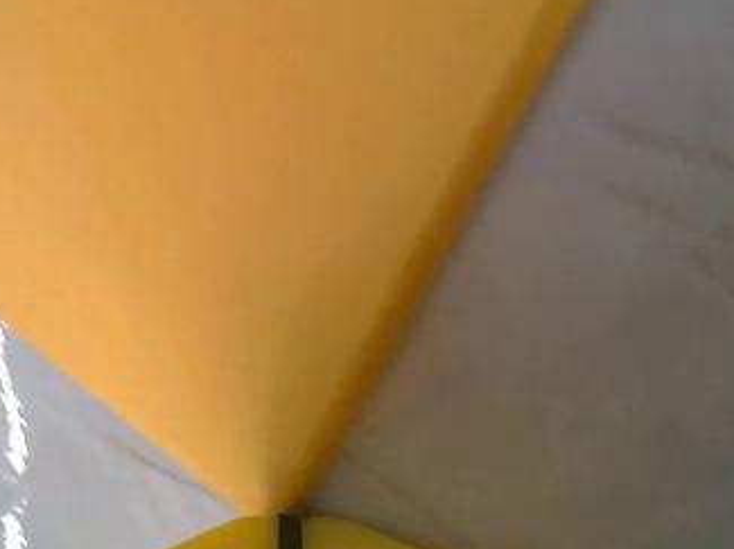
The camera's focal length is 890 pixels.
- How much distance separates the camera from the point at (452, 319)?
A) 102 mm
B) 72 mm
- B) 72 mm
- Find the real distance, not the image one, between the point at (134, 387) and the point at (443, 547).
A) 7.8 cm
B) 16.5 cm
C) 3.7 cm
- C) 3.7 cm
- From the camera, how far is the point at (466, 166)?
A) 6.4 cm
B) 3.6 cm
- A) 6.4 cm
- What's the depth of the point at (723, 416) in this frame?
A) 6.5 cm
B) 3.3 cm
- A) 6.5 cm
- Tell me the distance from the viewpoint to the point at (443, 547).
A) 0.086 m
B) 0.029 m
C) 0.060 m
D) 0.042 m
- A) 0.086 m
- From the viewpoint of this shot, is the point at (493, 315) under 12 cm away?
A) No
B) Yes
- B) Yes
